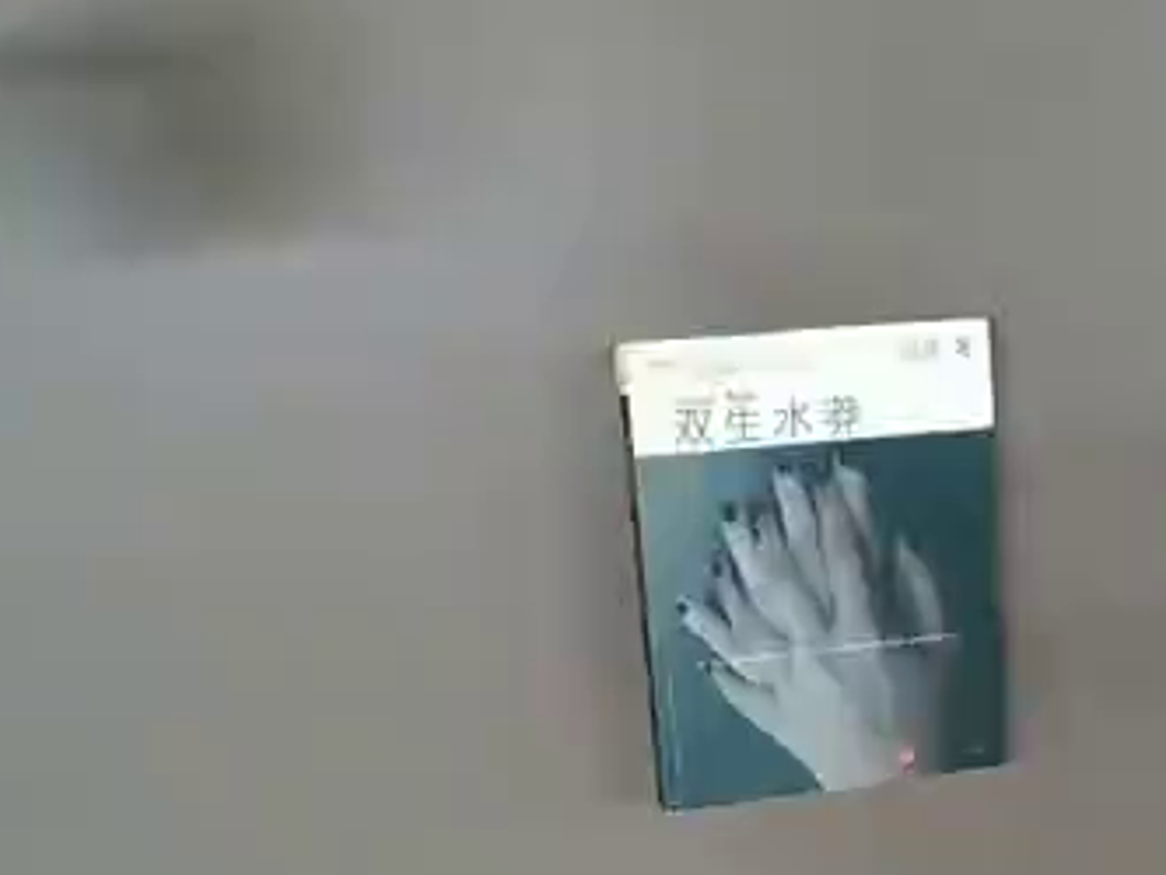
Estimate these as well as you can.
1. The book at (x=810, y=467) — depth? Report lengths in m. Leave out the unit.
0.608
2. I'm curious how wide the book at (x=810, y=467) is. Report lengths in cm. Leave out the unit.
16.3
